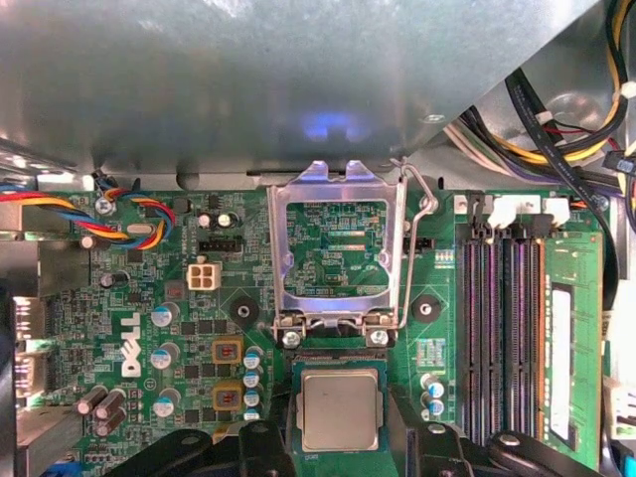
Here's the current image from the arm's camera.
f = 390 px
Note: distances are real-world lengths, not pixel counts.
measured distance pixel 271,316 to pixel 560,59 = 173 mm
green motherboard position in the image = 199,328
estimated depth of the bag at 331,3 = no bag in this image
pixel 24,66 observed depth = 65 mm
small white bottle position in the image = no small white bottle visible
